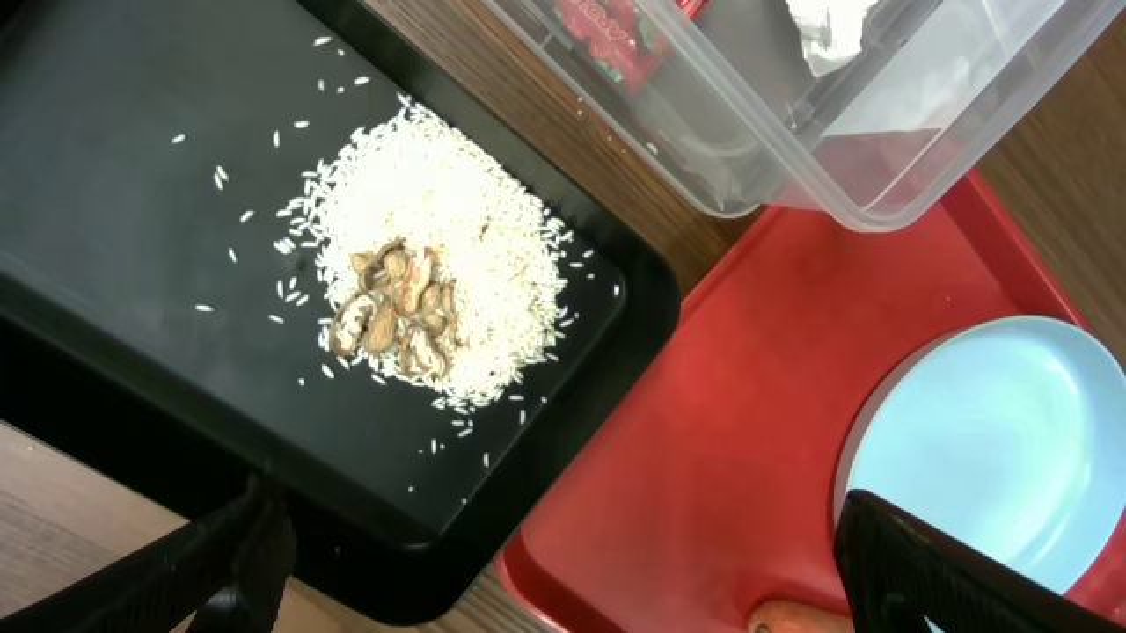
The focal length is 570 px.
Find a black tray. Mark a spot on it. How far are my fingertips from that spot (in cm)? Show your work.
Where the fingertips would meet: pixel (558, 519), depth ≈ 9.5 cm
Black tray: pixel (127, 71), depth ≈ 21.1 cm
Forward = object depth − fingertip depth = 21.1 − 9.5 = 11.6 cm
Right of the fingertips ≈ -16.2 cm
Down from the fingertips ≈ -12.6 cm
Total distance = √(forward² + right² + down²) = √(11.6² + (-16.2)² + (-12.6)²) = 23.6 cm
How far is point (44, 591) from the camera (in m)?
0.241
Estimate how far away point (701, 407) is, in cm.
28.2
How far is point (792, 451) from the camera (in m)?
0.297
